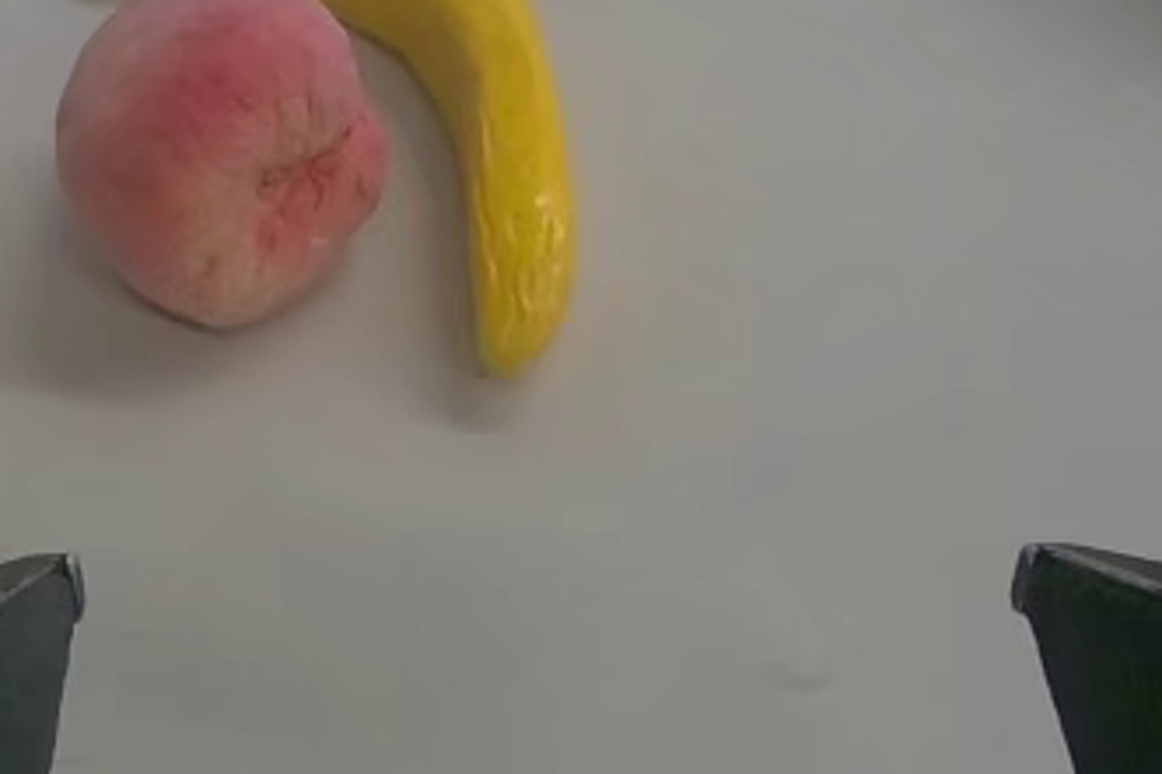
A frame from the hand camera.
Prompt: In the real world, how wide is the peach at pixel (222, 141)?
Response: Looks like 53 millimeters.

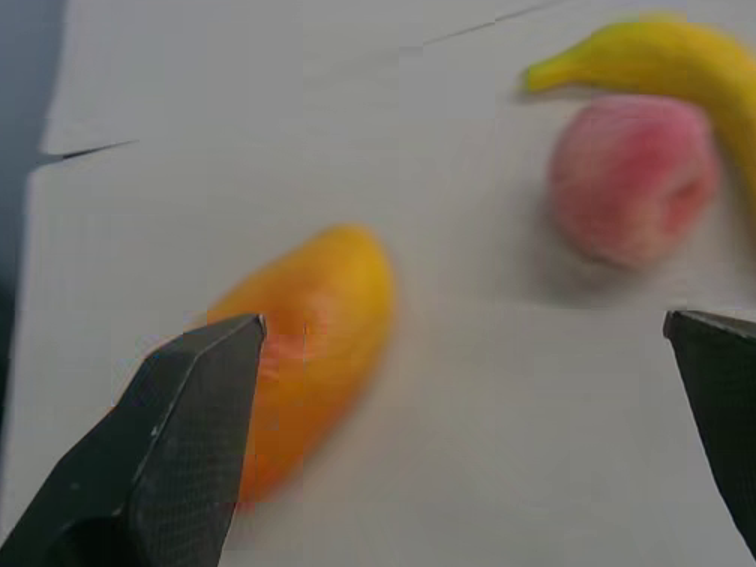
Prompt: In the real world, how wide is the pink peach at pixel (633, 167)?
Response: Looks like 56 millimeters.

